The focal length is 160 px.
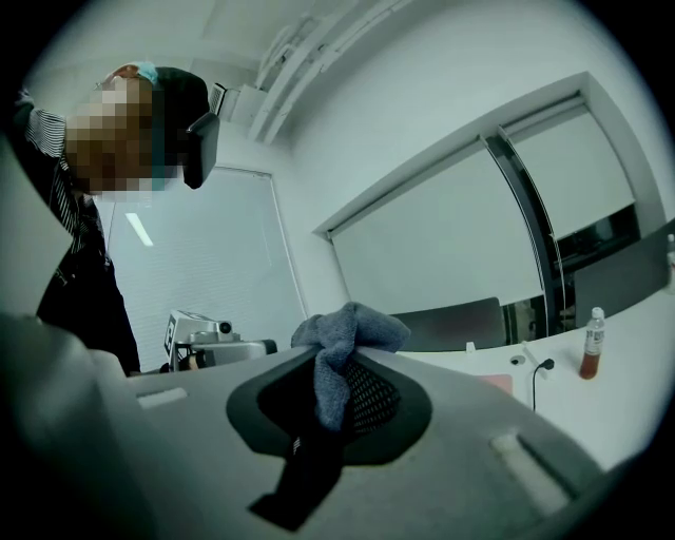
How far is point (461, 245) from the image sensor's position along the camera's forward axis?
1.901 feet

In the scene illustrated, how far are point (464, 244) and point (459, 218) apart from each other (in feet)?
0.36

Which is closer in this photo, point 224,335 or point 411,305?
point 224,335

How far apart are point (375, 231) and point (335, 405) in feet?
2.70

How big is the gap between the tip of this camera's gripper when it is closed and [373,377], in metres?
0.04

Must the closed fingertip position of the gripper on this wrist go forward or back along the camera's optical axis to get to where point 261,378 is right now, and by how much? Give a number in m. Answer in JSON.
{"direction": "back", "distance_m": 0.047}

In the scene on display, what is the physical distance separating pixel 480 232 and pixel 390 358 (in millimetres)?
735

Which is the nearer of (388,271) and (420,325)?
(420,325)

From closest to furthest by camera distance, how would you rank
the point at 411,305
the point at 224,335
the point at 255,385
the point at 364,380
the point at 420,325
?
the point at 255,385 → the point at 364,380 → the point at 224,335 → the point at 420,325 → the point at 411,305

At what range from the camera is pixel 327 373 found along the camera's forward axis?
3.45 inches

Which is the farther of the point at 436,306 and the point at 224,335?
the point at 436,306

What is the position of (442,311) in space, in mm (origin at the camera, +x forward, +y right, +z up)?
(512, 382, -161)

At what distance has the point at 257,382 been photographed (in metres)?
0.06

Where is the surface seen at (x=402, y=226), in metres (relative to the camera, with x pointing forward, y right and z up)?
(0.735, 0.315, 0.202)

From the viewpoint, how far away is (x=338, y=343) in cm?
9.6

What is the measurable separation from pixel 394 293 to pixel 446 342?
0.35 m

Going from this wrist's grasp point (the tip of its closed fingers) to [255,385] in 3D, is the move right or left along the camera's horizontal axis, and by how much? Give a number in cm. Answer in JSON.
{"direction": "left", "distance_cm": 2.7}

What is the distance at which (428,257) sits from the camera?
0.68 meters

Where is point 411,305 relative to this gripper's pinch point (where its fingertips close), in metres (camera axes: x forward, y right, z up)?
(0.648, 0.382, -0.138)

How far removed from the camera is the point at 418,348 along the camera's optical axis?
59.2cm

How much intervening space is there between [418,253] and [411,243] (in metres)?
0.06

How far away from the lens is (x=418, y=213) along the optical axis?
67.7cm

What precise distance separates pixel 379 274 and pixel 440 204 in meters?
0.46

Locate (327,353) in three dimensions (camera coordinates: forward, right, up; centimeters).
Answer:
(9.2, -0.6, -5.4)

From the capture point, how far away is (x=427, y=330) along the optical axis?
55.7 centimetres

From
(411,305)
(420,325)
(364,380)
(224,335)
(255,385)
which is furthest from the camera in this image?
(411,305)

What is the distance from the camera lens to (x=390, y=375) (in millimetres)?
65
